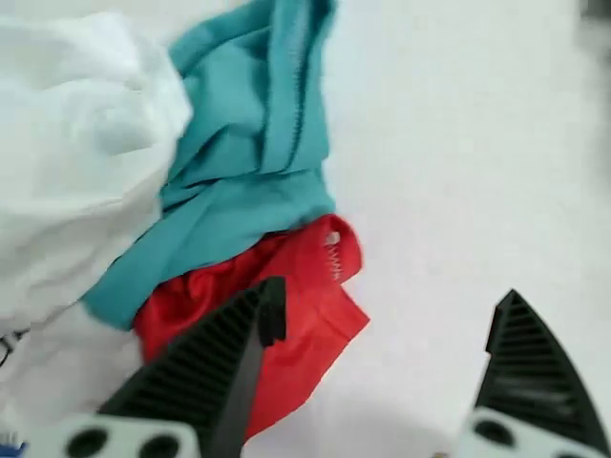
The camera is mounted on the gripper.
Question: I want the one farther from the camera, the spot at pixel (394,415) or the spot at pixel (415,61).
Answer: spot at pixel (394,415)

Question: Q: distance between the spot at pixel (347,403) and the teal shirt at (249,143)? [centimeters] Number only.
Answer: 17.3

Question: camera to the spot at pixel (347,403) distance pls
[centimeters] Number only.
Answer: 27.4

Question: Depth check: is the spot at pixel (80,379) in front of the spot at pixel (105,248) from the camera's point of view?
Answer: Nope.

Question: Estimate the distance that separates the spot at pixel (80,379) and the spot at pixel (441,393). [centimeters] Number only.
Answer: 20.6

